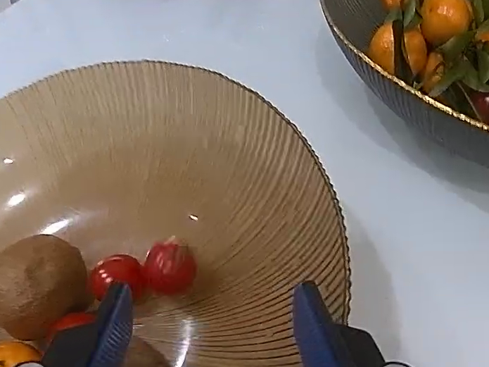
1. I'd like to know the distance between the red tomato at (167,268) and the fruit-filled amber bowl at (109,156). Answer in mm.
91 millimetres
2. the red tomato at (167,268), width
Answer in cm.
2.6 centimetres
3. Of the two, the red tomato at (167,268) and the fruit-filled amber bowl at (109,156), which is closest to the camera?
the red tomato
